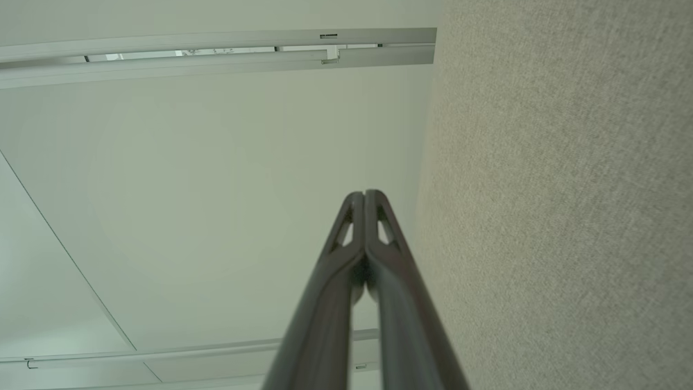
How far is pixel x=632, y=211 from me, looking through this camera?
Approximately 145 mm

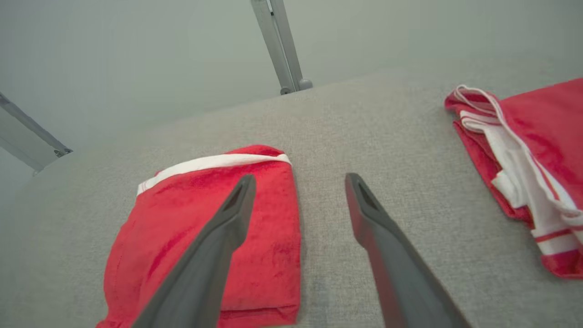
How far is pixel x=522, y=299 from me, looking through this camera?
Approximately 129 mm

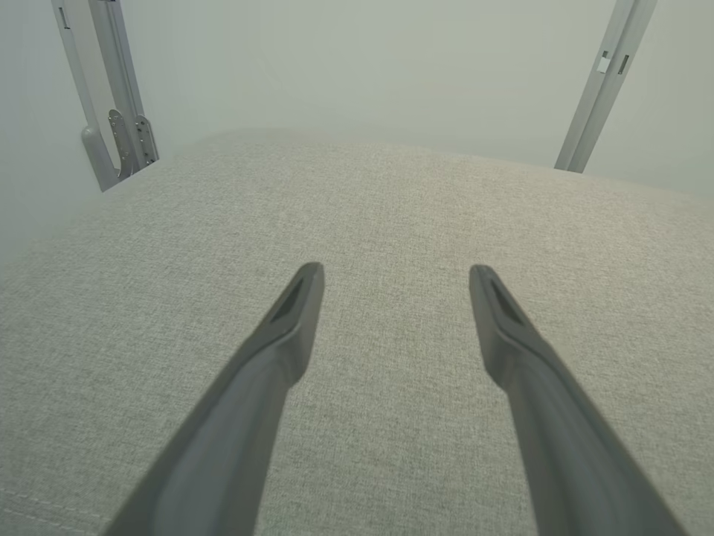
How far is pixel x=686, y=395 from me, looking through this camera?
Approximately 201 mm

